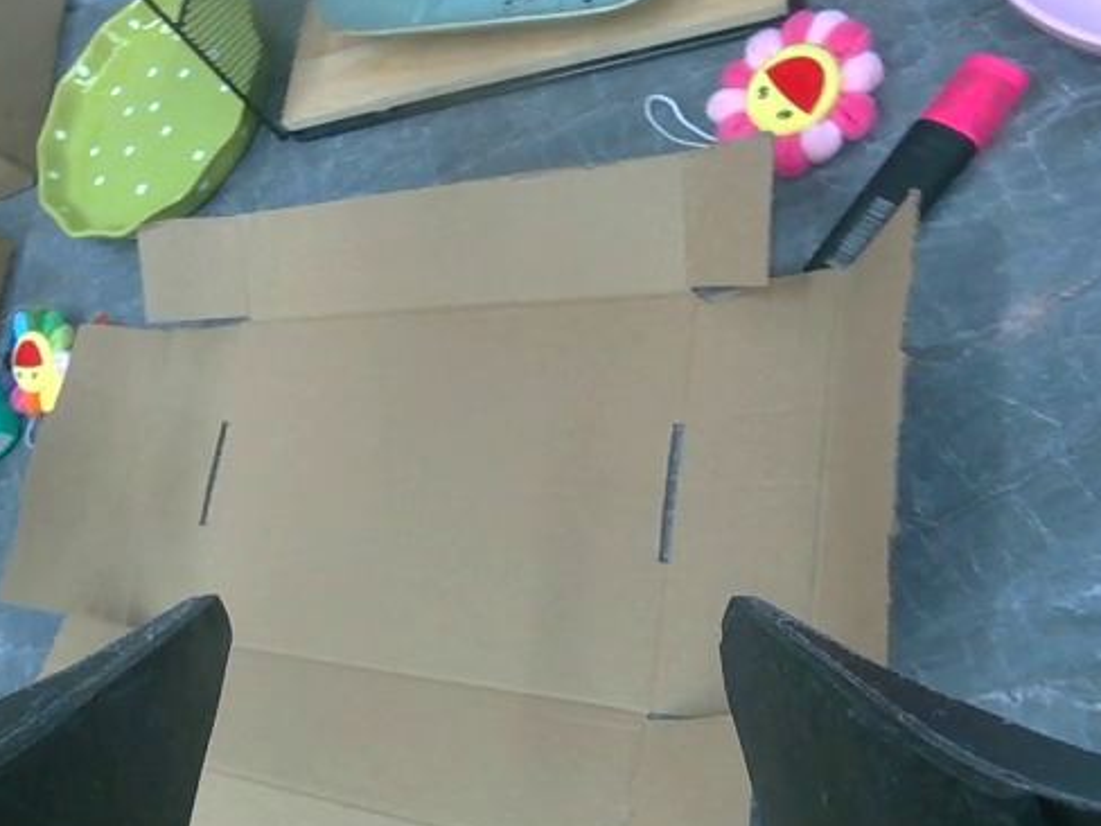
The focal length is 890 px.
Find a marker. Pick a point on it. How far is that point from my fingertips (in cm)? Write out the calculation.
Where the fingertips would meet: at (472, 617), depth ≈ 14.9 cm
Marker: at (980, 95), depth ≈ 33.5 cm
Forward = object depth − fingertip depth = 33.5 − 14.9 = 18.6 cm
Right of the fingertips ≈ 19.3 cm
Down from the fingertips ≈ -17.4 cm
Straight-line distance = √(forward² + right² + down²) = √(18.6² + 19.3² + (-17.4)²) = 32.0 cm
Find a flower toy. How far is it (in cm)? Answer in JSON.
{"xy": [806, 75], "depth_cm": 36.7}
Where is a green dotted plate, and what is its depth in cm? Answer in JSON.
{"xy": [143, 136], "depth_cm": 58.4}
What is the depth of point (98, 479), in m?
0.525
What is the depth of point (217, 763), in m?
0.430
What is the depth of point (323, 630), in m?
0.424
